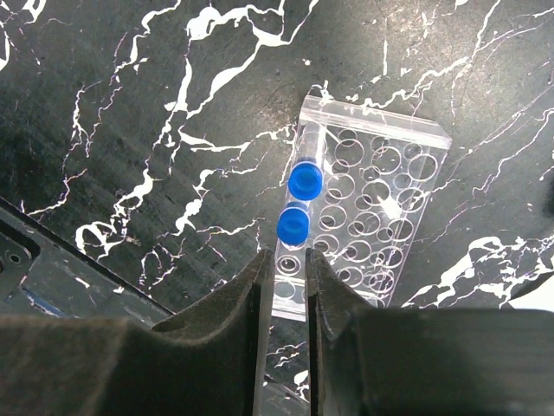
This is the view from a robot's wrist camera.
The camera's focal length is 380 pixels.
Prompt: the blue cap located at (x=305, y=179), width
Response: That'd be about 1.3 centimetres.

